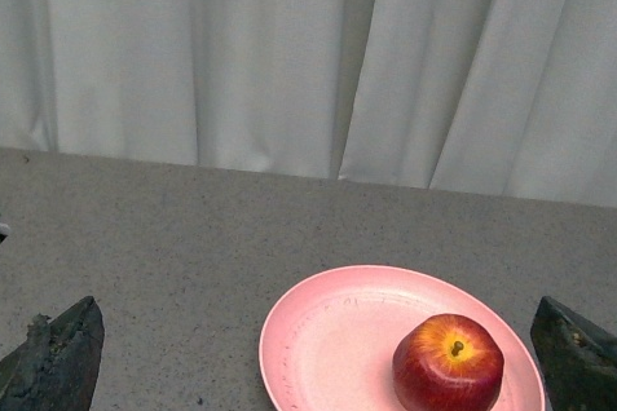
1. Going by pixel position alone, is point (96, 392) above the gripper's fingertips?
No
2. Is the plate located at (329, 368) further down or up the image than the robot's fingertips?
Down
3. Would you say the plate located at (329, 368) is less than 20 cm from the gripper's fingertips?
No
